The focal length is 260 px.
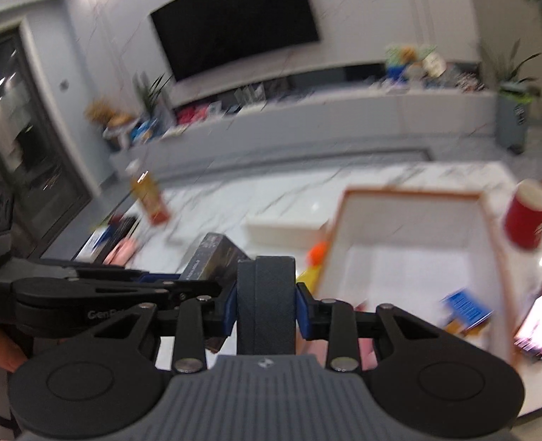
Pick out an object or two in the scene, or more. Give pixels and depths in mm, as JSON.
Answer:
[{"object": "dark grey case", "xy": [265, 298], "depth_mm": 121}]

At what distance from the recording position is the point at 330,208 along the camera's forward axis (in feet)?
1.768

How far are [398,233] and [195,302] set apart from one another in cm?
37.3

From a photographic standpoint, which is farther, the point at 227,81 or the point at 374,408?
the point at 227,81

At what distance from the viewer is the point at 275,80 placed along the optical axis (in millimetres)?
1835

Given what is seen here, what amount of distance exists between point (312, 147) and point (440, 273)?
170.6cm

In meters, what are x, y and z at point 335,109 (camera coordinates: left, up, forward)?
(-0.448, 0.779, 1.688)

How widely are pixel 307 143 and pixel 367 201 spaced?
5.326ft

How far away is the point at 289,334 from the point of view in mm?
114

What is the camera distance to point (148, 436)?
0.031 meters

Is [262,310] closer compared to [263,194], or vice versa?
[262,310]

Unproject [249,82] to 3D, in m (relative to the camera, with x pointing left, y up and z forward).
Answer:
(0.170, 1.093, 1.874)

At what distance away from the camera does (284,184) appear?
699mm

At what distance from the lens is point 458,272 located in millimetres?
303

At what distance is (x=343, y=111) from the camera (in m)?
1.680

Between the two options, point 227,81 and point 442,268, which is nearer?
point 442,268

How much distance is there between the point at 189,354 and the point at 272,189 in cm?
65.8

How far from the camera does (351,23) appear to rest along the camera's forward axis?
1420 millimetres
